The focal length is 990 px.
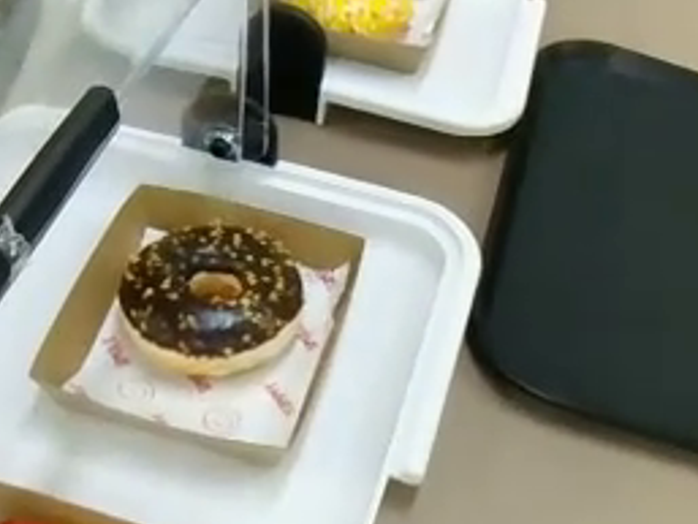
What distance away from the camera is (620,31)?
2.521 ft

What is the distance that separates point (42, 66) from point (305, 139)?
0.941 ft

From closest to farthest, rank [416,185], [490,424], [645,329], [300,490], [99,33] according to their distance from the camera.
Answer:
1. [99,33]
2. [300,490]
3. [490,424]
4. [645,329]
5. [416,185]

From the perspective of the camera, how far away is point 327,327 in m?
0.51

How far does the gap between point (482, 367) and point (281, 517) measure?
14.1 cm

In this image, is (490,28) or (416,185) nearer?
(416,185)

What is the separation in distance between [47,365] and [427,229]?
22.3 cm

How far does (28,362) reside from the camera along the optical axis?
1.571 ft

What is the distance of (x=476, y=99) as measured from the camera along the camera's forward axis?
0.66 m

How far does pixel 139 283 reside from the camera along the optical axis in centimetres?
48.5

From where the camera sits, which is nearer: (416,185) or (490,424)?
(490,424)

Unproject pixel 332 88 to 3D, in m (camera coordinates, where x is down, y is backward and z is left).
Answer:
(-0.112, -0.626, 0.009)

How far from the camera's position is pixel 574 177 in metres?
0.63

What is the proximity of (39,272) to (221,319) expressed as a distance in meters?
0.12

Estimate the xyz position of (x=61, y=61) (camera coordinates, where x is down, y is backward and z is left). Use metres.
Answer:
(-0.077, -0.356, 0.107)

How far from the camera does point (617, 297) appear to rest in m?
0.56

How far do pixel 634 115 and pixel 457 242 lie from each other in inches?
8.85

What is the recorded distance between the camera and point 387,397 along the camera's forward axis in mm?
488

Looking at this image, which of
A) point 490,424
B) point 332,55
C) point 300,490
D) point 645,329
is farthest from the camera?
point 332,55

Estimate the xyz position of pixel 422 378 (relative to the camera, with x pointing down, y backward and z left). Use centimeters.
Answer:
(5.6, -47.8, -3.6)

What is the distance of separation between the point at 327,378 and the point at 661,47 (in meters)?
0.44

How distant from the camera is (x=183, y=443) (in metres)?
0.45

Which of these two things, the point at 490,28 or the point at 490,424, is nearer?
the point at 490,424
